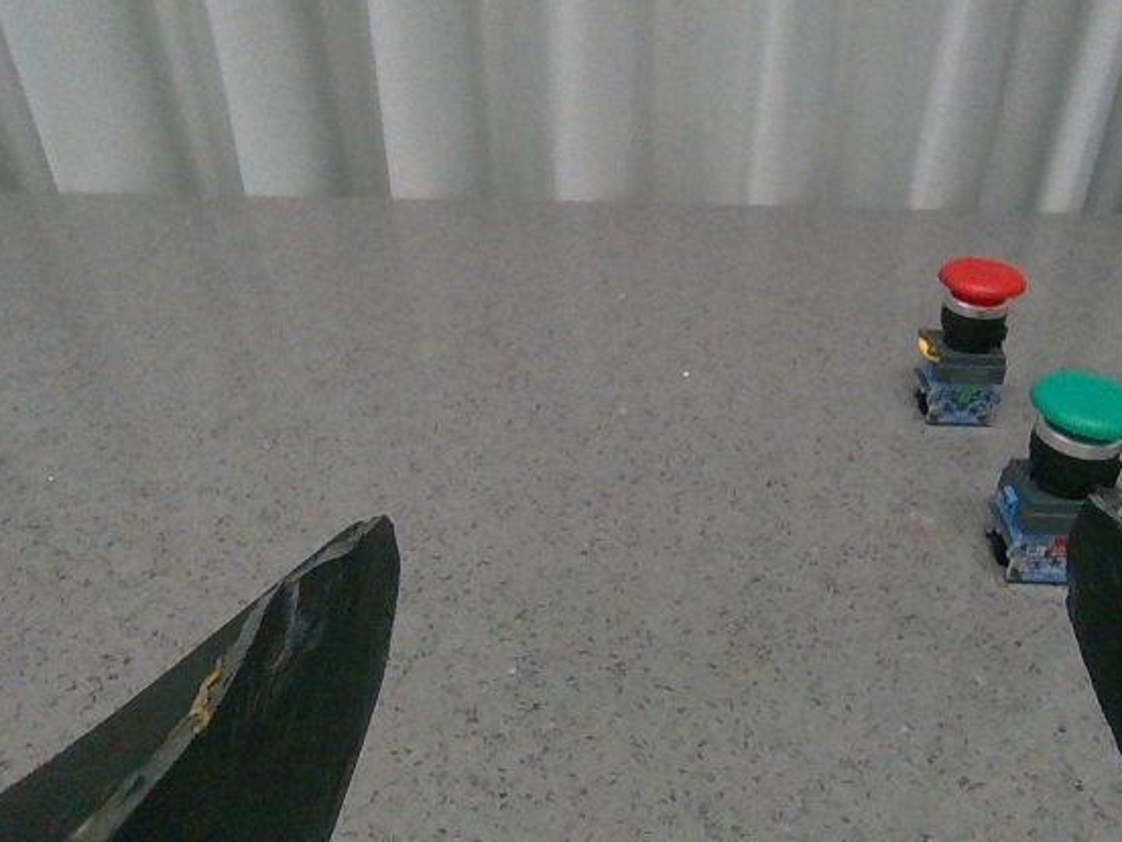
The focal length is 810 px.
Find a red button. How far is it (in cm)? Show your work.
Position in the image: (976, 281)
Opposite edges: (942, 281), (1025, 281)
Apparent size = 1025 - 942 = 83 px
Physical size ≈ 3.7 cm
Distance from the camera = focal length · physical size / apparent size = 810 · 3.7 / 83 = 36.1 cm
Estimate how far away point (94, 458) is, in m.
0.36
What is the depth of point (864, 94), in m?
0.66
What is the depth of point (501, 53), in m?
0.66
